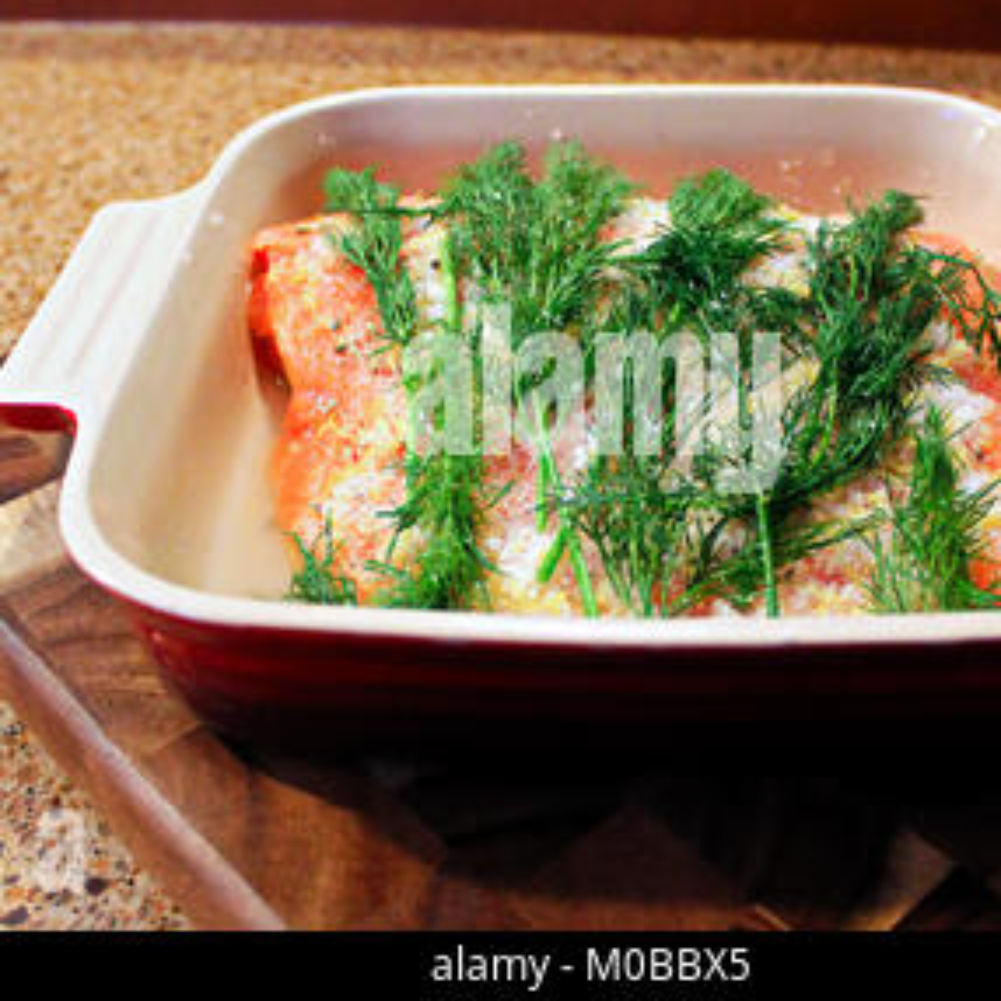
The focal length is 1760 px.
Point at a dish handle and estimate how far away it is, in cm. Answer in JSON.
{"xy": [96, 313], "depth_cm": 39.8}
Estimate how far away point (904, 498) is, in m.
0.400
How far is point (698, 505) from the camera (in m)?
0.384
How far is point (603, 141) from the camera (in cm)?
47.7
